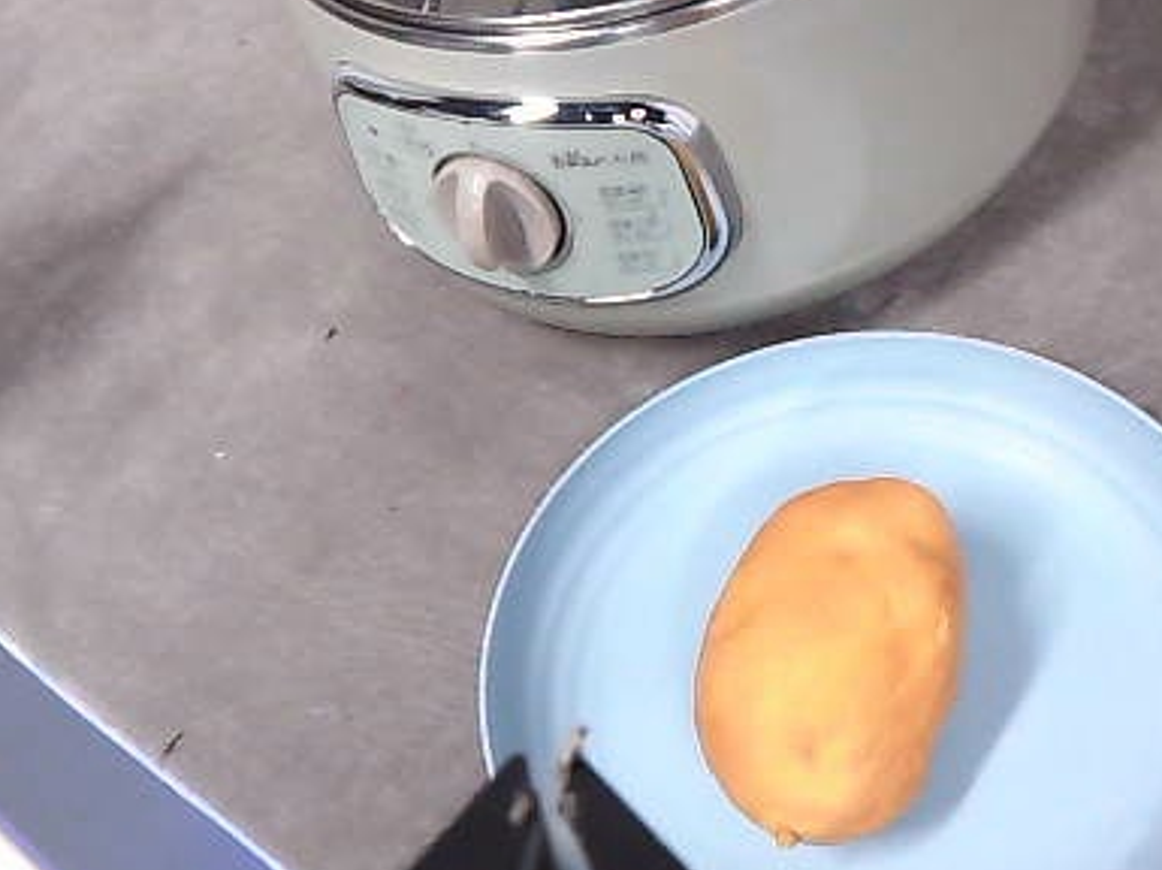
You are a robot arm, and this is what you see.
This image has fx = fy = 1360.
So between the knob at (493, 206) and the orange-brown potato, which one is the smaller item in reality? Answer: knob
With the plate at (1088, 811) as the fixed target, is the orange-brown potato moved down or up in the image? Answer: down
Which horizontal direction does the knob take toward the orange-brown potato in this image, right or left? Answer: right
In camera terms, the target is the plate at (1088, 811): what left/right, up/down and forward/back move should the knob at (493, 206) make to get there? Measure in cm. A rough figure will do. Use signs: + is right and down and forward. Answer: +15, +16, -3
